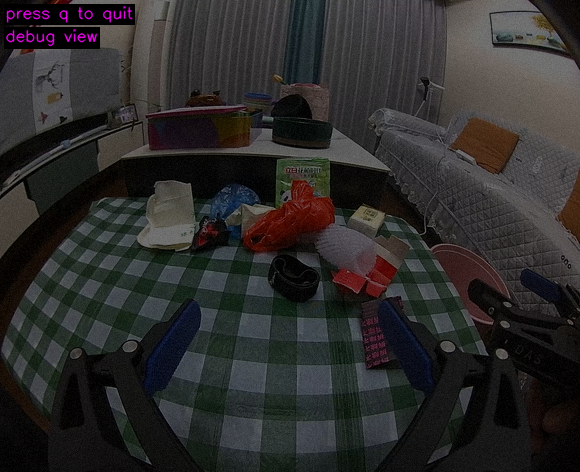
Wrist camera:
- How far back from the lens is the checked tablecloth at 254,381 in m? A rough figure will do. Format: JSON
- {"estimate_m": 0.17}
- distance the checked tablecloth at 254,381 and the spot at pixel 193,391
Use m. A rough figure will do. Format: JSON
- {"estimate_m": 0.06}
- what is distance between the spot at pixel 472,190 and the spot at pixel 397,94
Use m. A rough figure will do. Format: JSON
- {"estimate_m": 1.77}
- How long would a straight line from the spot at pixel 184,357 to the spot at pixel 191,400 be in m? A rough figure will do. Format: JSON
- {"estimate_m": 0.05}
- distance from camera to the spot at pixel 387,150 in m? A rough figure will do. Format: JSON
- {"estimate_m": 1.45}
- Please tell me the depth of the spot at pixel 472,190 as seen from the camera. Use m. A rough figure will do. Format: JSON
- {"estimate_m": 0.64}
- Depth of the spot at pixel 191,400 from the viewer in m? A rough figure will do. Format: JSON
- {"estimate_m": 0.14}
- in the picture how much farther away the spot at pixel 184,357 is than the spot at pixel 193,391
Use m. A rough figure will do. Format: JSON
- {"estimate_m": 0.03}
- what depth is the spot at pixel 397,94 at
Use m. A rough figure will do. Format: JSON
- {"estimate_m": 1.78}
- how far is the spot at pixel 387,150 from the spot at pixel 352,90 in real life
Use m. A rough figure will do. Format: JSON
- {"estimate_m": 0.87}
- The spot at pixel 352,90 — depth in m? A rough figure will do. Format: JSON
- {"estimate_m": 1.80}
